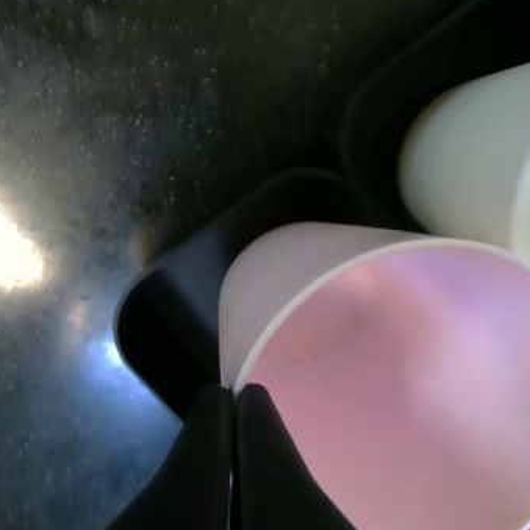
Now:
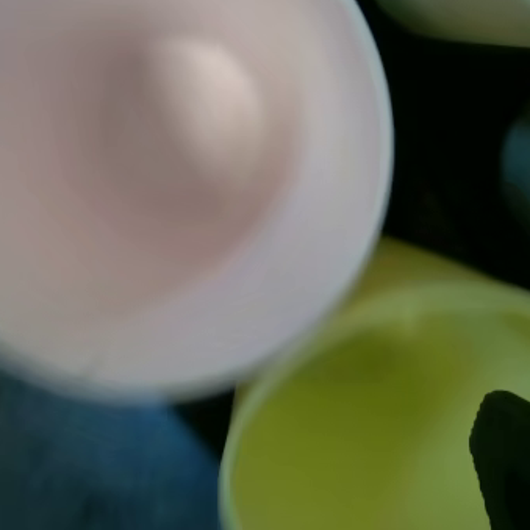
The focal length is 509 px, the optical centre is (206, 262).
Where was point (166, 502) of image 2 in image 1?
out of view
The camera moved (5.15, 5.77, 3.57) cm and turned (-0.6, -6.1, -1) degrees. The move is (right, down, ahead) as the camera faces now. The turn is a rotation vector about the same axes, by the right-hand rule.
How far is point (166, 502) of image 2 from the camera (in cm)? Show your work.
Match in image 1: out of view, so can't triangulate
Estimated depth ≈ 19.8 cm
